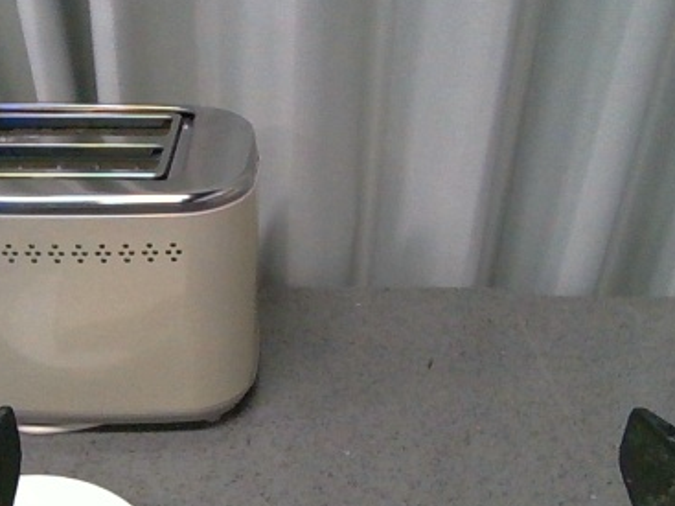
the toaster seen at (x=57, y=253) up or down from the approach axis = Down.
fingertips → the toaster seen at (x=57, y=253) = 341 mm.
